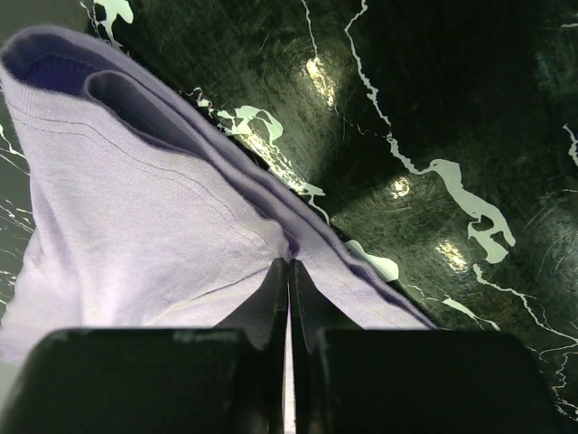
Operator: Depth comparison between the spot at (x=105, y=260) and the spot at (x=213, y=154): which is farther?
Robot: The spot at (x=105, y=260).
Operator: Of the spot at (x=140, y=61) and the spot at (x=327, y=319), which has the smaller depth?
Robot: The spot at (x=327, y=319).
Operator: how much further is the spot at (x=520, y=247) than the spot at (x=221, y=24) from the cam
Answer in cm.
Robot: About 2.4 cm.
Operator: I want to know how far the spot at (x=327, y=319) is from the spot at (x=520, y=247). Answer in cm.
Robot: About 8.3 cm.
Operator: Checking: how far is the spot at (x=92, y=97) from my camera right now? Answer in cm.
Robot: About 11.6 cm.
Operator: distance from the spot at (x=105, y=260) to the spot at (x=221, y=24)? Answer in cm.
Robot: About 15.3 cm.
